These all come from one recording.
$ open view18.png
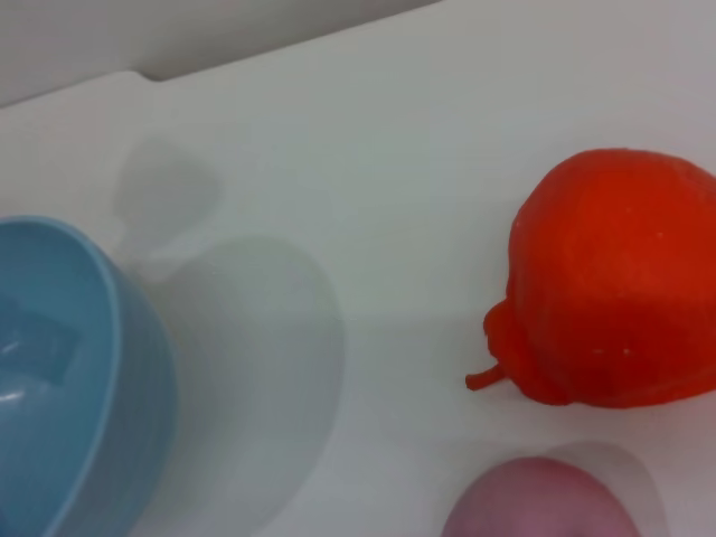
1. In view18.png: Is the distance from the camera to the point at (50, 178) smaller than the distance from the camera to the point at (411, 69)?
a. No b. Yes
a.
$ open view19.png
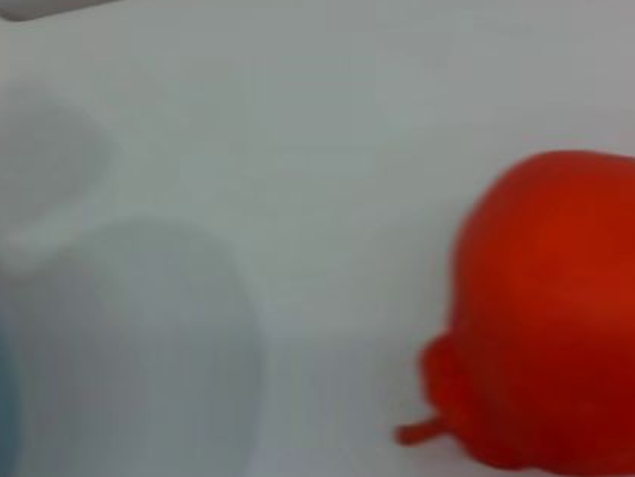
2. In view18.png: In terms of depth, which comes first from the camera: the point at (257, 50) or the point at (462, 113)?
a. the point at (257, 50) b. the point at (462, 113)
b.
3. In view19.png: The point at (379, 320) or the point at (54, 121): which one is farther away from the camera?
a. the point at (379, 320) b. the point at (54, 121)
b.
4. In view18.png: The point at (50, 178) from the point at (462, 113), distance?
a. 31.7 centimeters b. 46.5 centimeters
a.
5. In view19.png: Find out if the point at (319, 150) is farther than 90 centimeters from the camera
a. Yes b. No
b.
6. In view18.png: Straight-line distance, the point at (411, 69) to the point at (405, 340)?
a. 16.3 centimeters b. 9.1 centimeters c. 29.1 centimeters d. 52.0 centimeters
a.
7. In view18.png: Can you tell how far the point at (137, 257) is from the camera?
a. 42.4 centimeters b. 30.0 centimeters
a.
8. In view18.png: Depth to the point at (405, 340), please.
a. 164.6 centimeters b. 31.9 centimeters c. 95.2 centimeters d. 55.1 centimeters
b.
